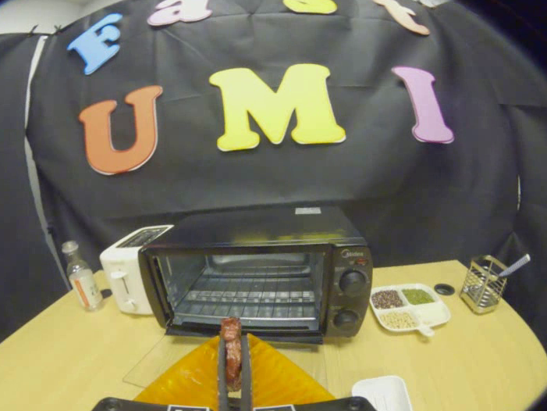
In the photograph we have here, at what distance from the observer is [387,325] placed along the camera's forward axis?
0.360 m

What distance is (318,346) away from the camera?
343mm

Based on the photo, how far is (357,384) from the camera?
9.71 inches

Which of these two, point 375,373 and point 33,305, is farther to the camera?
point 33,305

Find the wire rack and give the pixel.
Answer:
[249, 302]

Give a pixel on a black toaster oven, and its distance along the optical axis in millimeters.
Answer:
(268,274), 524 millimeters

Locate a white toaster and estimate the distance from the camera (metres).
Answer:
(127,278), 0.408 metres

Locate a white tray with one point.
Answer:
(391, 407)

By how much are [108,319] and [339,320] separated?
0.474 m

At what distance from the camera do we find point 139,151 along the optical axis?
2.200ft

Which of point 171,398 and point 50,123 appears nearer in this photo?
point 171,398

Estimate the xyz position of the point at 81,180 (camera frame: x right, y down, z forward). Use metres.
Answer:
(-0.648, -0.129, 0.678)

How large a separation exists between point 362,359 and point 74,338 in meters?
0.557

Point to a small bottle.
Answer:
(83, 278)

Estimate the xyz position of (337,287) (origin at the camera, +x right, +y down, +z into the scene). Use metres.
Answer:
(0.091, 0.124, 0.318)

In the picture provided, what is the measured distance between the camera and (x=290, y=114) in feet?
2.191

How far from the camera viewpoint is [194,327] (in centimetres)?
36.1

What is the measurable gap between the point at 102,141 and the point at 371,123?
828mm

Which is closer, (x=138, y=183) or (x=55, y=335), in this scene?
(x=55, y=335)

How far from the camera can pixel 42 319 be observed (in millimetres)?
354

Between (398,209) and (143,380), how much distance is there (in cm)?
77.4

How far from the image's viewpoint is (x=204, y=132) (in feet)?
2.211

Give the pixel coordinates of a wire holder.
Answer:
(484, 284)
